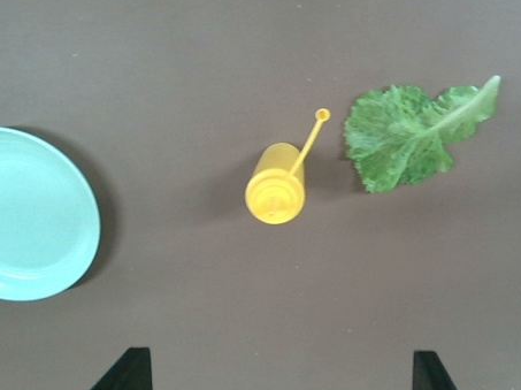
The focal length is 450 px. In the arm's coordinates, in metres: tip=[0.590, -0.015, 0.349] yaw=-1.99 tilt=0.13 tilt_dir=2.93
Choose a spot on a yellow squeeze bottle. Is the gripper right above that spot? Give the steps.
Yellow squeeze bottle: pixel (275, 188)
Where the gripper would land: (292, 212)
Gap right in the image: about -0.014 m
Gap up in the image: about 0.020 m
Image right, in the arm's axes = (cos(yaw), sin(yaw)) = (cos(-1.99), sin(-1.99)) = (-0.407, -0.913)
Image up, in the arm's axes = (-sin(yaw), cos(yaw)) = (0.913, -0.407)
Move = gap right * image right + gap up * image up = -0.014 * (-0.407, -0.913) + 0.020 * (0.913, -0.407) = (0.024, 0.005) m
Target = tip + move = (0.590, -0.015) + (0.024, 0.005) = (0.614, -0.010) m
Length of the move = sqrt(0.024^2 + 0.005^2) = 0.025 m
Lined up (within 0.02 m)? 0.025 >= 0.02, so no
